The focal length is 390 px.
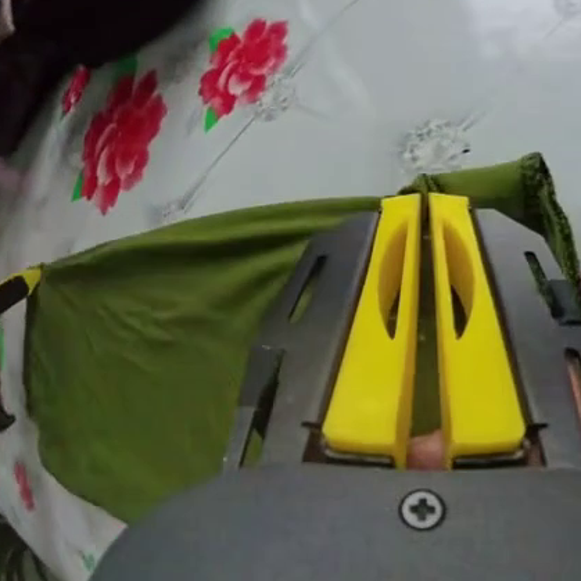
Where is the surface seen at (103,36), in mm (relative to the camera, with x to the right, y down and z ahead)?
(-270, -308, 426)

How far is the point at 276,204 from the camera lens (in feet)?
0.897

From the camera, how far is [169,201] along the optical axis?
0.372m

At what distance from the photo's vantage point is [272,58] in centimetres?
30.5

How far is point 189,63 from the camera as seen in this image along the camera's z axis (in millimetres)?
378

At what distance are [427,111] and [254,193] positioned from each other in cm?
14.8

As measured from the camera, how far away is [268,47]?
310mm

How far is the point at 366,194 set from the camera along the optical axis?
9.63 inches

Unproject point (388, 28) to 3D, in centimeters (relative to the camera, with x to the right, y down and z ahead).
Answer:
(6.5, -19.3, 23.9)

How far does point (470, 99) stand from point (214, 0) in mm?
338

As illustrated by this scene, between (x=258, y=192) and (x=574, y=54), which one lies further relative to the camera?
(x=258, y=192)

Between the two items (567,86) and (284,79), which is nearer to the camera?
(567,86)

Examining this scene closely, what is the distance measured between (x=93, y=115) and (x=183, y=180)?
0.906ft

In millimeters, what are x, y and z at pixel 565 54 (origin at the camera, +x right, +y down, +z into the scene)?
(162, -141, 165)

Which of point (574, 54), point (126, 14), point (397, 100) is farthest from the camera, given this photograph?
point (126, 14)

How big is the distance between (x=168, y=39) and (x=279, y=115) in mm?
246

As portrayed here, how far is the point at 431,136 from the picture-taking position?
21.9 cm

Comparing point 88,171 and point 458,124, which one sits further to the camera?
point 88,171

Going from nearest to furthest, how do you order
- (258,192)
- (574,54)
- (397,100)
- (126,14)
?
(574,54) < (397,100) < (258,192) < (126,14)

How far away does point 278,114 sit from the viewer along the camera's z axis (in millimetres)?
296

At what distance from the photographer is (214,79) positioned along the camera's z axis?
0.349 m

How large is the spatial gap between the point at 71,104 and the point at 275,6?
44.2cm

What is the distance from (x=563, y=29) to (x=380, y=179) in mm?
160
